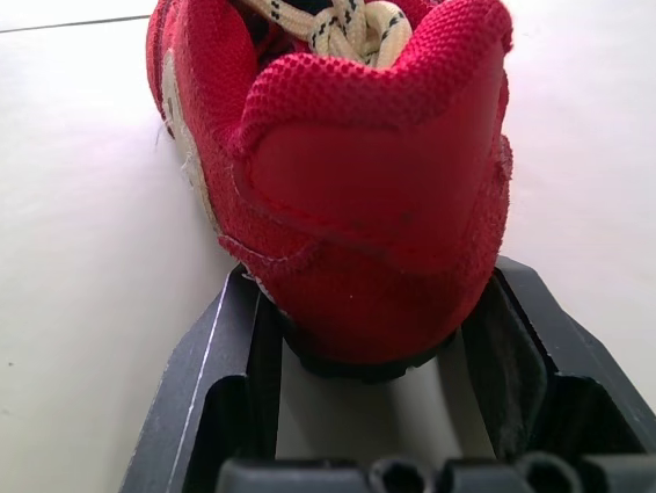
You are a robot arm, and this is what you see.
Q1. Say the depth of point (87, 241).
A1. The camera is 11.9 cm from point (87, 241).

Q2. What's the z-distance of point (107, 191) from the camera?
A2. Its depth is about 13.1 cm.

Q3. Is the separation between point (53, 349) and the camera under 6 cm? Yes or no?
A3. no

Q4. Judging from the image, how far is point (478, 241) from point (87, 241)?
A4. Somewhere around 10.1 cm.

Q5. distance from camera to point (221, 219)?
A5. I'd estimate 6.9 cm.

